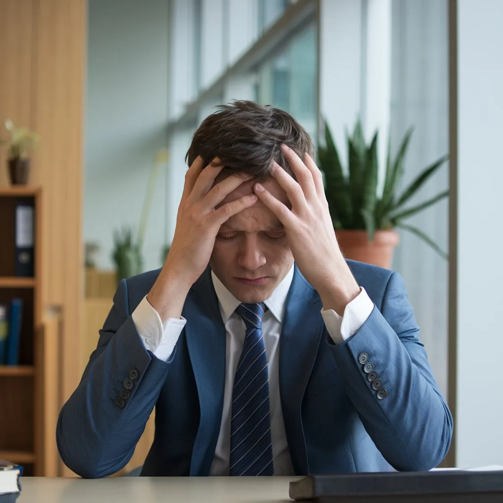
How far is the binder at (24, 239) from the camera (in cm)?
348.6
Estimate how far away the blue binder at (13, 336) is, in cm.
344.9
